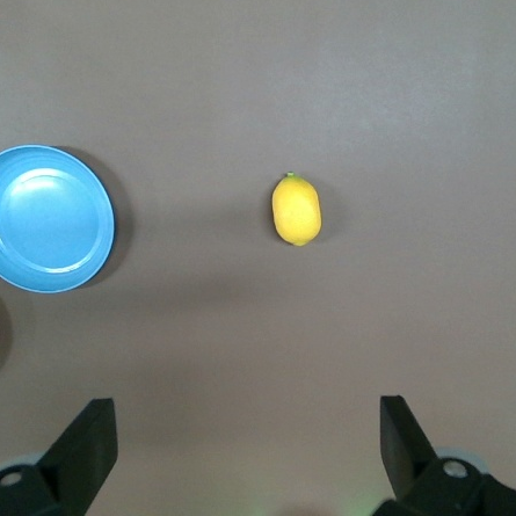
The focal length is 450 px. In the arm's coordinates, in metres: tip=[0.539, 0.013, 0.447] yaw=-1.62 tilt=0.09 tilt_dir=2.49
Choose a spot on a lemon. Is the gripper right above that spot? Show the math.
Lemon: pixel (297, 219)
Spot straight below the gripper: (282, 227)
Error right in the image ≈ 0.018 m
Error up in the image ≈ 0.011 m
Image right, in the arm's axes = (cos(yaw), sin(yaw)) = (cos(-1.62), sin(-1.62)) = (-0.049, -0.999)
Image up, in the arm's axes = (-sin(yaw), cos(yaw)) = (0.999, -0.049)
Move = error right · image right + error up · image up = 0.018 · (-0.049, -0.999) + 0.011 · (0.999, -0.049) = (0.010, -0.019) m
Target = tip + move = (0.539, 0.013) + (0.010, -0.019) = (0.549, -0.006) m
Length of the move = √(0.010² + (-0.019)²) = 0.021 m
Lined up (within 0.02 m)? 0.021 ≥ 0.02, so no
